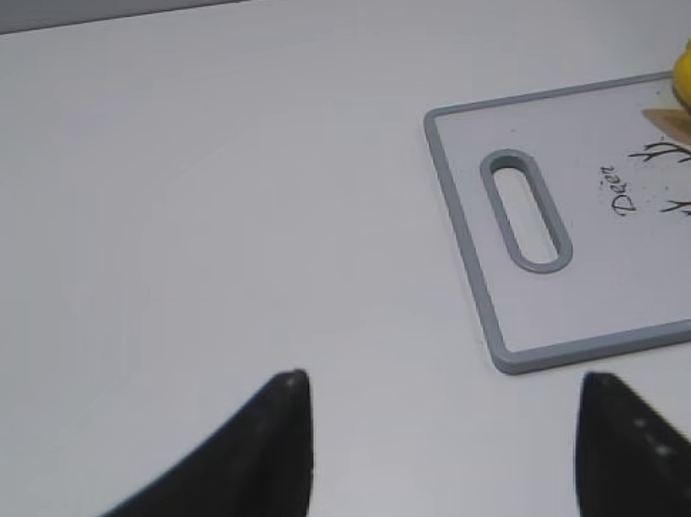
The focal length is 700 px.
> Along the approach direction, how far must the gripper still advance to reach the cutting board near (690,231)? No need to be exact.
12 inches
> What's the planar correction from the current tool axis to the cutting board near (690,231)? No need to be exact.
right: 6 inches, then down: 3 inches
